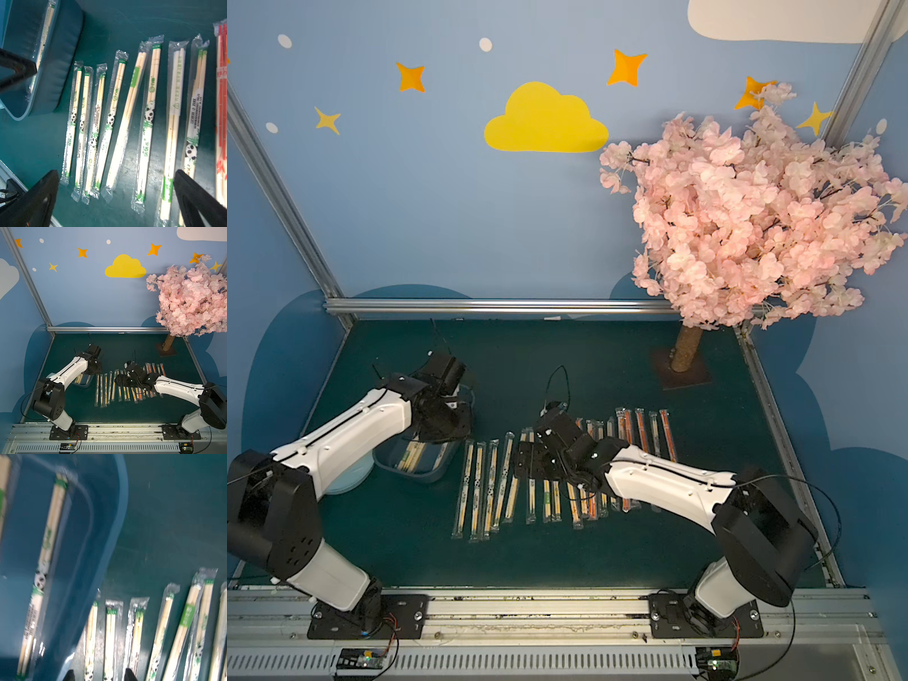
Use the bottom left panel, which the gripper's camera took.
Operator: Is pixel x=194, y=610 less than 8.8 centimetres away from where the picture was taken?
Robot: No
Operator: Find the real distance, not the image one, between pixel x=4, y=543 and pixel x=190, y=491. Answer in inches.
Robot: 7.9 inches
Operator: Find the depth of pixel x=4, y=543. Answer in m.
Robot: 0.142 metres
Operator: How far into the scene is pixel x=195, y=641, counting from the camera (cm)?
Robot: 20.2 centimetres
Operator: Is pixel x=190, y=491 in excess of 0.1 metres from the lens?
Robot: Yes
